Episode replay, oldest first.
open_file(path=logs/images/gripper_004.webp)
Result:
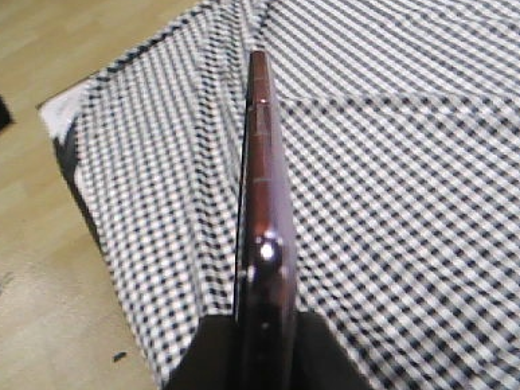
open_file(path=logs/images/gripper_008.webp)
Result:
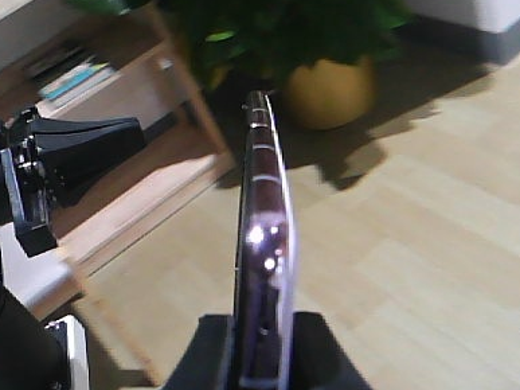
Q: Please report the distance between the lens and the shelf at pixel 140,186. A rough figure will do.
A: 80 inches
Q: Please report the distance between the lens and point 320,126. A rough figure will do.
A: 79 inches
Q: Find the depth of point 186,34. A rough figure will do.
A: 61 inches
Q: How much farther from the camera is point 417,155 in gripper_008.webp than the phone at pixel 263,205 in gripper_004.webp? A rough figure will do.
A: 66 inches
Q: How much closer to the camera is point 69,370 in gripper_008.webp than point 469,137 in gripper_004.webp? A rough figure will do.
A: 13 inches
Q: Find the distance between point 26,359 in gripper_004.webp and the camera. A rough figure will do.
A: 64 inches
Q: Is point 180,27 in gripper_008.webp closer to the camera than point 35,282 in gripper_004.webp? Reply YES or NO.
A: YES
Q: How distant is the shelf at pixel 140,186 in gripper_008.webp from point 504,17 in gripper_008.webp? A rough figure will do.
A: 46 inches
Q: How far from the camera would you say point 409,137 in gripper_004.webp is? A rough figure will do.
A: 38 inches
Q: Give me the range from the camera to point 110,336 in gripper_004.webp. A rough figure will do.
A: 62 inches
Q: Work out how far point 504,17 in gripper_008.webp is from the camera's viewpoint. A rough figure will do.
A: 74 inches
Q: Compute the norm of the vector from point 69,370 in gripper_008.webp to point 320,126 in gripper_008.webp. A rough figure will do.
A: 59 inches
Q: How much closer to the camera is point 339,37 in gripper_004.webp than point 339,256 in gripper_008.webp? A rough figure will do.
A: 17 inches
